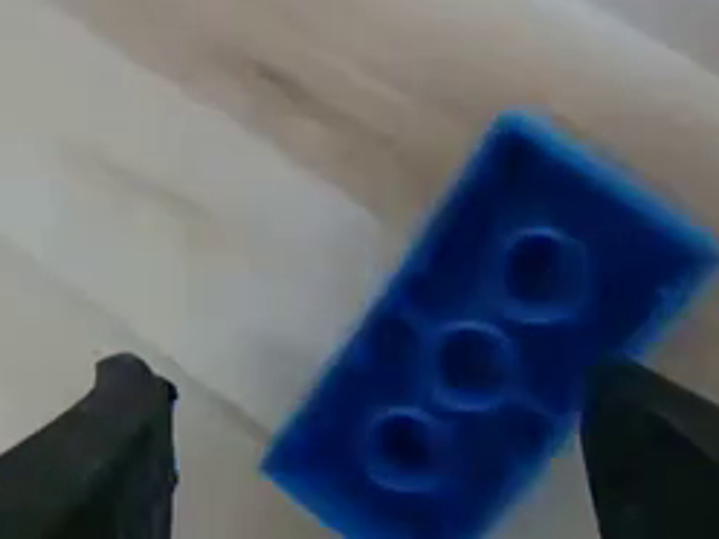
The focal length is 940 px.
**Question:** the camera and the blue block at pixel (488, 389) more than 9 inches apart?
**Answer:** no

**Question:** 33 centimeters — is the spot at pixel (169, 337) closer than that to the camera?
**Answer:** yes

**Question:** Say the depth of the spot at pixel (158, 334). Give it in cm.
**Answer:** Roughly 16.7 centimeters.

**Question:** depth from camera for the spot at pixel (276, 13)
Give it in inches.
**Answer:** That's 5.8 inches.

